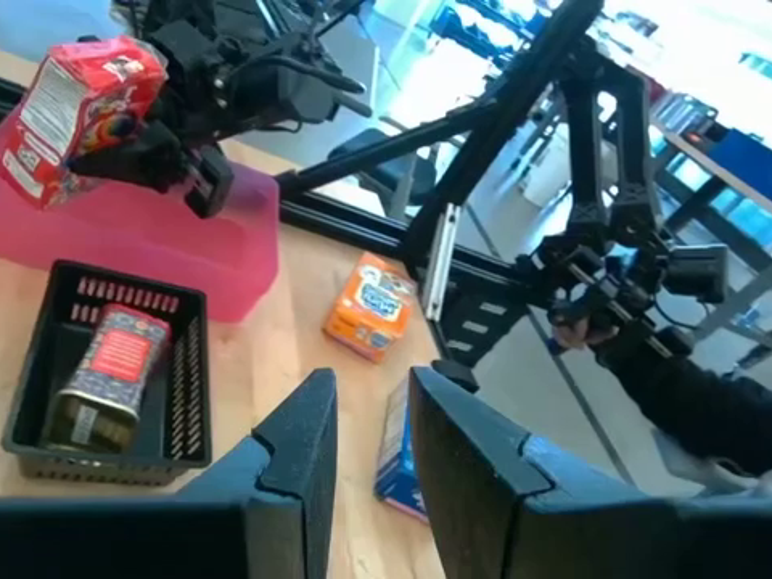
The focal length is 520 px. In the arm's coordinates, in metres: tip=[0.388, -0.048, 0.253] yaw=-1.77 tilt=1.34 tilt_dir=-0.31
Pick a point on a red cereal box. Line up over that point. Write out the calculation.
Red cereal box: pixel (100, 78)
Where the gripper would land: below the image
Gap right in the image ≈ -0.139 m
Gap up in the image ≈ 0.268 m
Image right, in the arm's axes = (cos(yaw), sin(yaw)) = (cos(-1.77), sin(-1.77)) = (-0.198, -0.980)
Image up, in the arm's axes = (-sin(yaw), cos(yaw)) = (0.980, -0.198)
Move = gap right × image right + gap up × image up = -0.139 × (-0.198, -0.980) + 0.268 × (0.980, -0.198) = (0.290, 0.083) m
Goal = tip + move = (0.388, -0.048) + (0.290, 0.083) = (0.678, 0.035) m
Distance to move = √(0.290² + 0.083²) = 0.302 m
Lined up before the move (within 0.02 m)? 0.302 ≥ 0.02, so no
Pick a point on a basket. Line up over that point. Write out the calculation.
Basket: pixel (176, 418)
Where the gripper would land: below the image
Gap right in the image ≈ -0.015 m
Gap up in the image ≈ 0.167 m
Image right, in the arm's axes = (cos(yaw), sin(yaw)) = (cos(-1.77), sin(-1.77)) = (-0.198, -0.980)
Image up, in the arm's axes = (-sin(yaw), cos(yaw)) = (0.980, -0.198)
Move = gap right × image right + gap up × image up = -0.015 × (-0.198, -0.980) + 0.167 × (0.980, -0.198) = (0.167, -0.018) m
Goal = tip + move = (0.388, -0.048) + (0.167, -0.018) = (0.555, -0.066) m
Distance to move = √(0.167² + (-0.018)²) = 0.168 m
Lined up before the move (within 0.02 m)? 0.168 ≥ 0.02, so no
